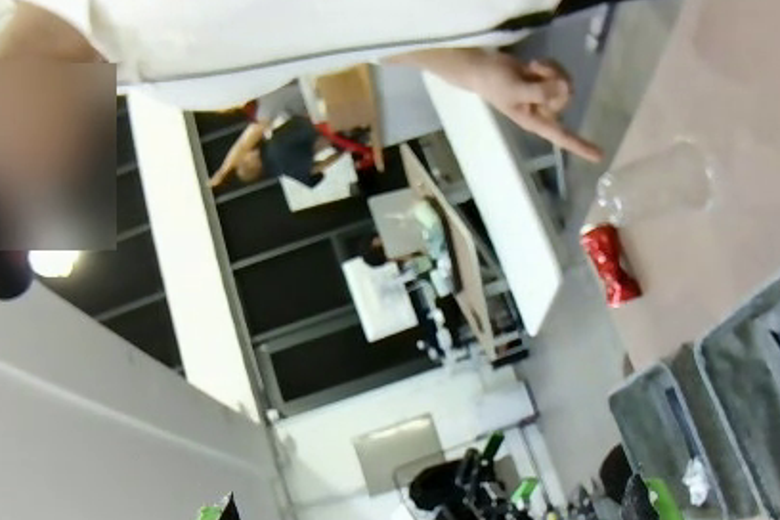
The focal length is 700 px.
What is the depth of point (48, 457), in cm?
244.2
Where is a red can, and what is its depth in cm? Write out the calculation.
Position in the image: (599, 245)
Edge pixels: (594, 225), (625, 301)
Span in the image = sqrt((625 - 594)^2 + (301 - 225)^2) = 82 px
Actual span ≈ 12.0 cm
Distance = focal length * actual span / span in the image = 700 * 12.0 / 82 = 102.4 cm
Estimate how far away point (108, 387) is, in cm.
318.0
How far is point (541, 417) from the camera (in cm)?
551.6
